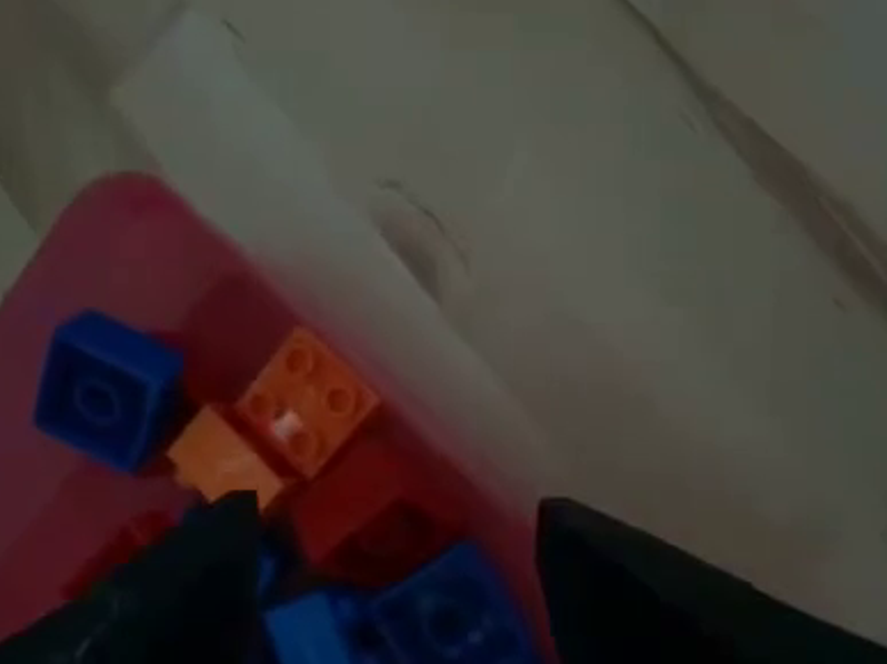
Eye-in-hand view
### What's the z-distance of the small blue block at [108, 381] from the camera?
20.2 centimeters.

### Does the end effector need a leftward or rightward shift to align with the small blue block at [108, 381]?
Left.

